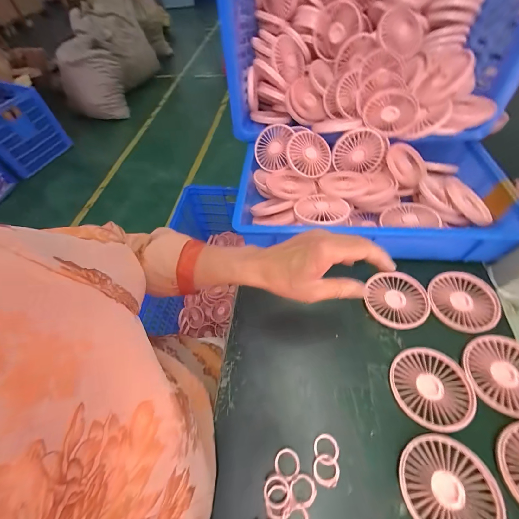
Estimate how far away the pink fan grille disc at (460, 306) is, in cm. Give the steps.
Edge pixels: (429, 301), (499, 302)
Real size: about 10.4 cm
Size in the image = sqrt((499 - 429)^2 + (302 - 301)^2) = 70 px
Focal length: about 240 px
Distance from the camera = focal length * real size / size in the image = 240 * 10.4 / 70 = 35.7 cm
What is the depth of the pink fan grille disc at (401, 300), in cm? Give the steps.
Edge pixels: (364, 301), (429, 301)
Real size: about 9.8 cm
Size in the image = 429 - 364 = 65 px
Distance from the camera = focal length * real size / size in the image = 240 * 9.8 / 65 = 36.2 cm
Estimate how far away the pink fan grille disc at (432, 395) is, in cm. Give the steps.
Edge pixels: (391, 390), (473, 390)
Real size: about 10.3 cm
Size in the image = 473 - 391 = 82 px
Distance from the camera = focal length * real size / size in the image = 240 * 10.3 / 82 = 30.1 cm
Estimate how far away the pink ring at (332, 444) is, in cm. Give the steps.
Edge pixels: (326, 433), (326, 460)
Real size: about 3.1 cm
Size in the image = 460 - 433 = 27 px
Distance from the camera = focal length * real size / size in the image = 240 * 3.1 / 27 = 27.6 cm
